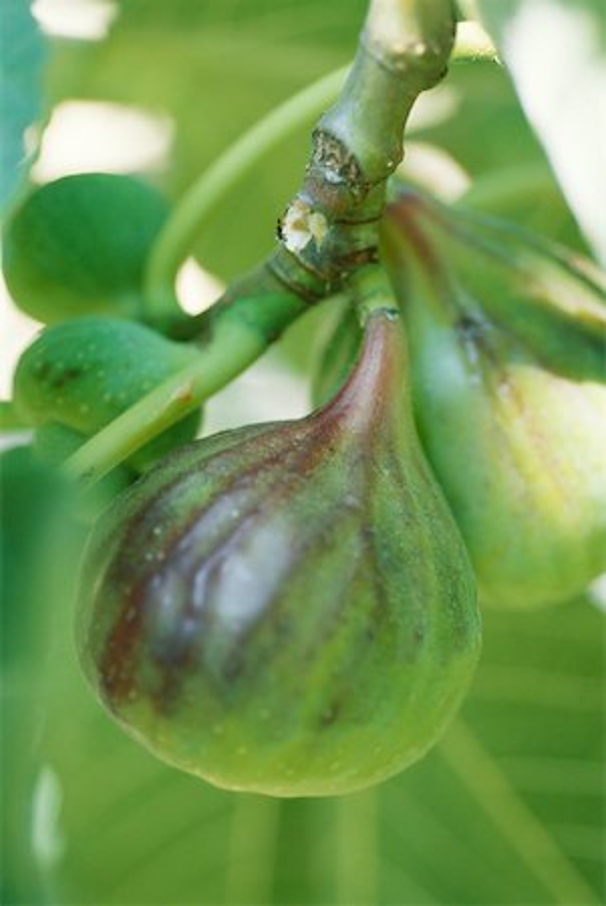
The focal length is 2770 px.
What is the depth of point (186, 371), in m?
0.383
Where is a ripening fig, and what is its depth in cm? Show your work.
Pixel: (288, 596)
Edge pixels: (180, 766), (401, 335)
Apparent size = sqrt((401 - 180)^2 + (766 - 335)^2) = 484 px
True size ≈ 6.2 cm
Distance = focal length * true size / apparent size = 2770 * 6.2 / 484 = 35.5 cm
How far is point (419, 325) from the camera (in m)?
0.411
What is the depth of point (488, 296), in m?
0.416
